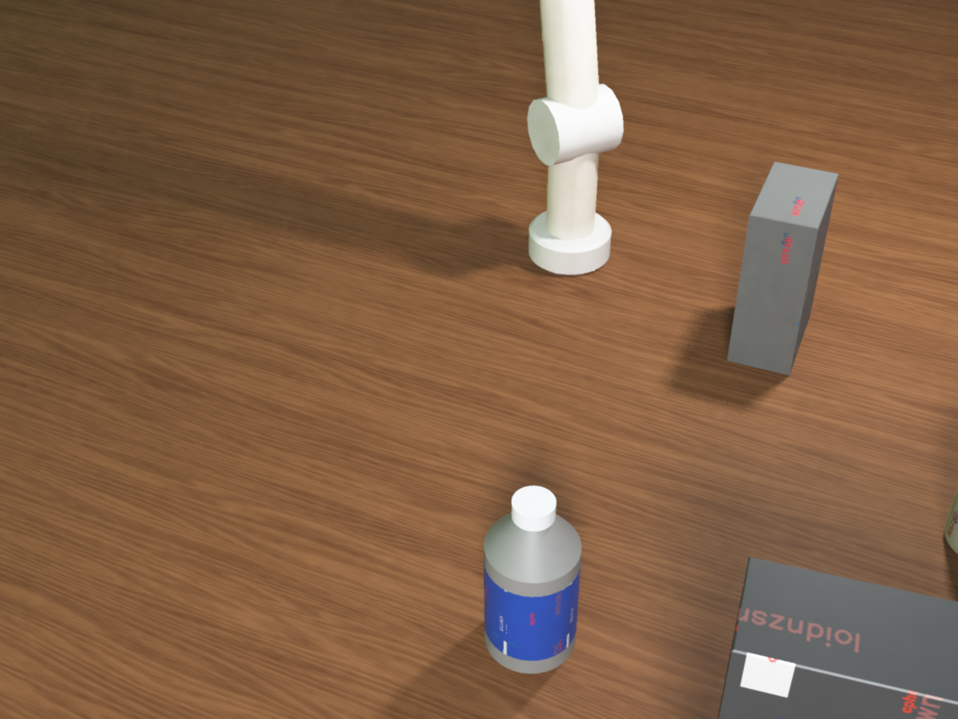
Q: Okay, the bottle seen at (x=531, y=584) versus the box seen at (x=781, y=266): which one's closer to the camera?
A: the bottle
Q: Okay, point (x=513, y=595) versus point (x=591, y=255): which one's closer to the camera?
A: point (x=513, y=595)
Q: Okay, point (x=779, y=267) versus point (x=945, y=223): which one's closer to the camera?
A: point (x=779, y=267)
Q: Okay, point (x=605, y=189) versus point (x=509, y=558): which one's closer to the camera?
A: point (x=509, y=558)
Q: What's the depth of point (x=141, y=154) in this frame?
A: 1.479 m
Q: In three-dimensional space, how far apart are the bottle seen at (x=531, y=584) and the box seen at (x=781, y=266)?
A: 0.417 m
